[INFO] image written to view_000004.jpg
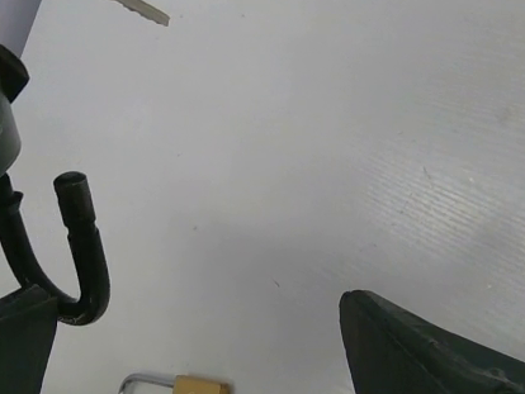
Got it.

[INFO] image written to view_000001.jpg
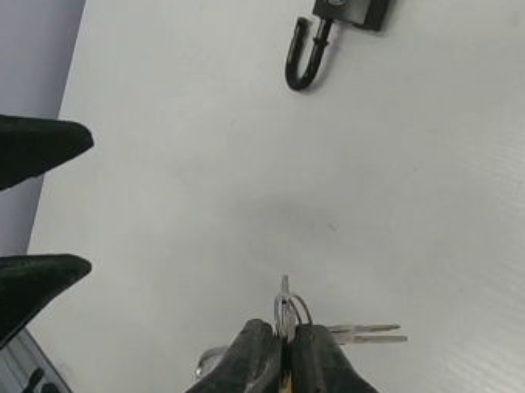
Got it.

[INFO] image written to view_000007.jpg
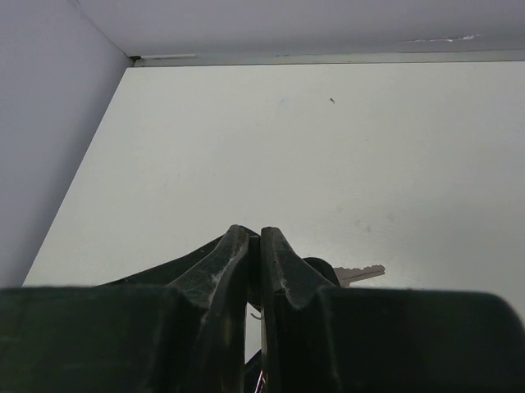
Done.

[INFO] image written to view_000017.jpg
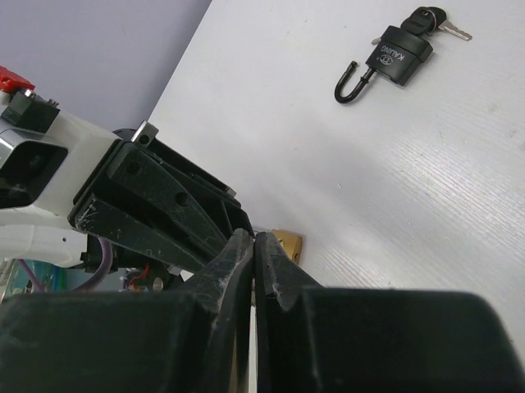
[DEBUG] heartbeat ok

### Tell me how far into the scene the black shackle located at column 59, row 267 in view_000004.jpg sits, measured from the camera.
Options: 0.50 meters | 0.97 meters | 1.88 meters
0.50 meters

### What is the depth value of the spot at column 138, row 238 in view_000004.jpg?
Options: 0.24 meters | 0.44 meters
0.44 meters

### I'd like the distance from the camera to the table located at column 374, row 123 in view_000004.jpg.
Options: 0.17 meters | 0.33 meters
0.33 meters

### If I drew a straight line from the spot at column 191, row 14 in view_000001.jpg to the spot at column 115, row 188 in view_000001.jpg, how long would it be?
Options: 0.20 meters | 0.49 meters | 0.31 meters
0.20 meters

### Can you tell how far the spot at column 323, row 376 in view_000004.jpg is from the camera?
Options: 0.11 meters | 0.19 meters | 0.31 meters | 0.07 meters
0.31 meters

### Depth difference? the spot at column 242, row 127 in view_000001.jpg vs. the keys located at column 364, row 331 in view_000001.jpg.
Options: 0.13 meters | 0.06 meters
0.13 meters

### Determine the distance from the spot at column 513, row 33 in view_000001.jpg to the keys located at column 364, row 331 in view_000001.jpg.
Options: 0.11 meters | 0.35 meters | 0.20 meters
0.20 meters

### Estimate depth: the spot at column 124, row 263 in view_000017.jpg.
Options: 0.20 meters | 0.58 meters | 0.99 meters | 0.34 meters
0.58 meters

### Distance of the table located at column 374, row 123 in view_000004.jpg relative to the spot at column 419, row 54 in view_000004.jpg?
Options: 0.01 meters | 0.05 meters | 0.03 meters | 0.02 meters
0.05 meters

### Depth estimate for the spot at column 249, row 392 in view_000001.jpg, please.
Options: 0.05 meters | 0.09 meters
0.09 meters

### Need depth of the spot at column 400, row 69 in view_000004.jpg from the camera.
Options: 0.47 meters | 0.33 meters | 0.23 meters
0.33 meters

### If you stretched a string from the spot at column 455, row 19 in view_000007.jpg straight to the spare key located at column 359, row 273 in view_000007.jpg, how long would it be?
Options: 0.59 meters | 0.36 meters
0.36 meters

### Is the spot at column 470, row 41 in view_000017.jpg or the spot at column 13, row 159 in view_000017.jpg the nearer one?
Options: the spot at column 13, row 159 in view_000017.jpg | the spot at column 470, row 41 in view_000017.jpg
the spot at column 13, row 159 in view_000017.jpg

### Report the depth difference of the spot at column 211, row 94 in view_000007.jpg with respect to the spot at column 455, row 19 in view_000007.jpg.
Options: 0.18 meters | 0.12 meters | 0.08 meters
0.18 meters

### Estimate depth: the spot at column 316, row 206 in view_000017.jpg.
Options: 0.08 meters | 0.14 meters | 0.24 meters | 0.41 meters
0.41 meters

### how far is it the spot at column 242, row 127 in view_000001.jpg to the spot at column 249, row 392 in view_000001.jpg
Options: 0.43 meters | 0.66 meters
0.43 meters

